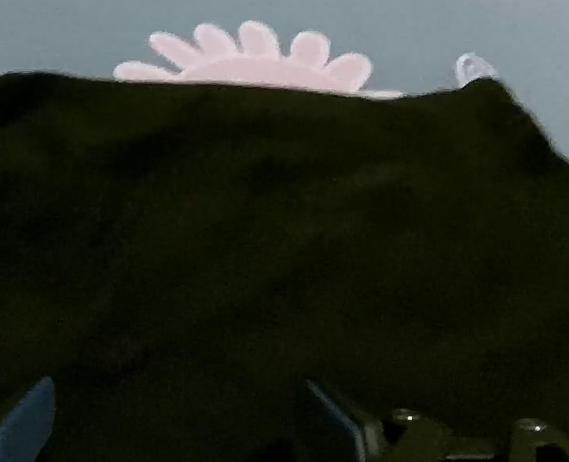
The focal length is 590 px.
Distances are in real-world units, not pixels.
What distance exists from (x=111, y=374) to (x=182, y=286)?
37 millimetres

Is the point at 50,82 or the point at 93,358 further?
the point at 50,82

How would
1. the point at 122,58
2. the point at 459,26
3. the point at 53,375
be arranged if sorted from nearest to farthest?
the point at 53,375, the point at 122,58, the point at 459,26

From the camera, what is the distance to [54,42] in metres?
0.24

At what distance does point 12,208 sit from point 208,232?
67mm

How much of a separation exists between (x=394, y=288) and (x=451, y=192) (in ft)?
0.19

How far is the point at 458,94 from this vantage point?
0.27 m

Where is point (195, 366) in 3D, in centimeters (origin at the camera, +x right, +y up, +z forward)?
(-2.7, -4.1, 17.4)

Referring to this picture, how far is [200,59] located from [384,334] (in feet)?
0.48

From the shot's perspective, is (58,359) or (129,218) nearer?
(58,359)

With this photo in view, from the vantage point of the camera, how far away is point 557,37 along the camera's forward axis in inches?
14.52

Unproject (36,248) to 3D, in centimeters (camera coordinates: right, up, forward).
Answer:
(-7.9, -0.5, 17.7)

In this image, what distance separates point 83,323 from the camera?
171 mm

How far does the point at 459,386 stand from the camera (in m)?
0.19

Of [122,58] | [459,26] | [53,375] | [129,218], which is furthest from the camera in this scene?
[459,26]

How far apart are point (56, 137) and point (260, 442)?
0.13 m

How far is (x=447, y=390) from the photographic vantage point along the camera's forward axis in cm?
19.3

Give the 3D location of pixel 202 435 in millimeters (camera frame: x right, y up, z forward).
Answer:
(-23, -60, 164)

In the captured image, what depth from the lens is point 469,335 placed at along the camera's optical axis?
0.21 meters

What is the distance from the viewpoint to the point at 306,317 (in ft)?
0.63

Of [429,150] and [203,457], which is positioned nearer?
[203,457]

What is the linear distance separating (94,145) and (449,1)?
257mm

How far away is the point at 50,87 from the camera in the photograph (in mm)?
208
